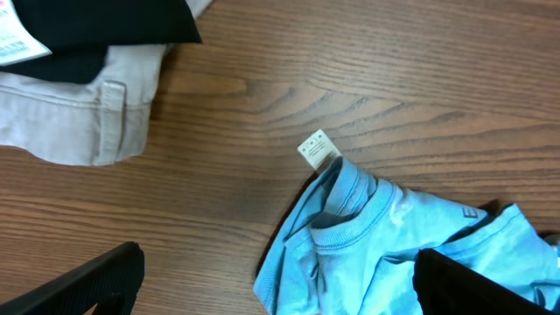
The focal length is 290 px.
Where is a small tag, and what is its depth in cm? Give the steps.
Location: (318, 149)
Endpoints: (308, 138), (328, 163)
Size in the image = √((328 - 308)² + (163 - 138)²) = 32 px
Real size ≈ 2.7 cm
Distance = focal length × real size / size in the image = 290 × 2.7 / 32 = 24.5 cm
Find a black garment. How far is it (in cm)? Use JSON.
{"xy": [76, 26], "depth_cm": 12.1}
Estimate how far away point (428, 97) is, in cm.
23.8
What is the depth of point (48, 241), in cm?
25.5
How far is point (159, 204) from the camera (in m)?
0.250
